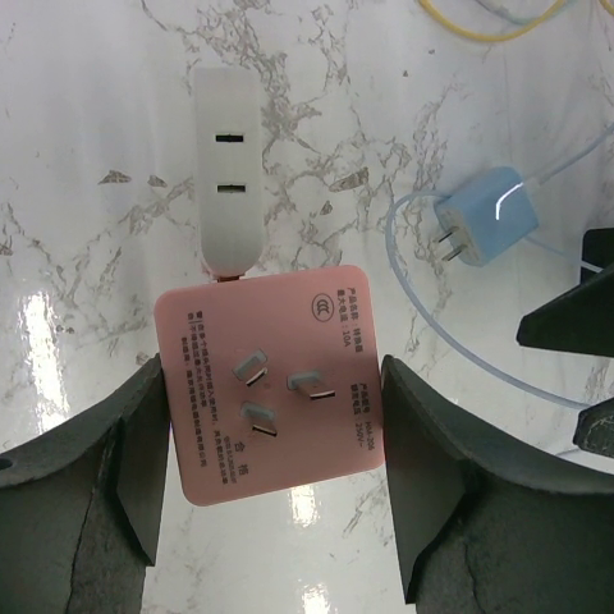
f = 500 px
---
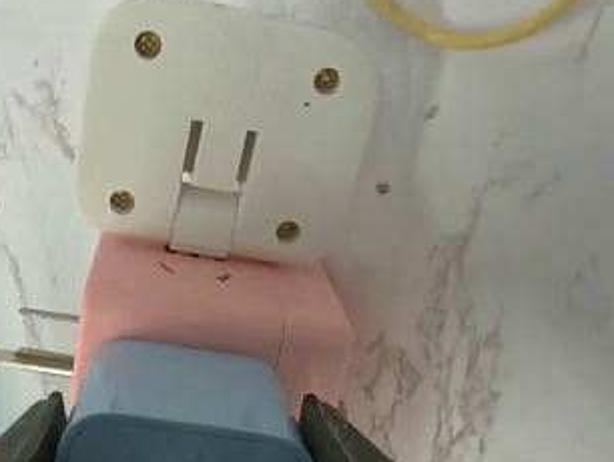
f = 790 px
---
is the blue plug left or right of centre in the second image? Left
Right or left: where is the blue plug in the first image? Right
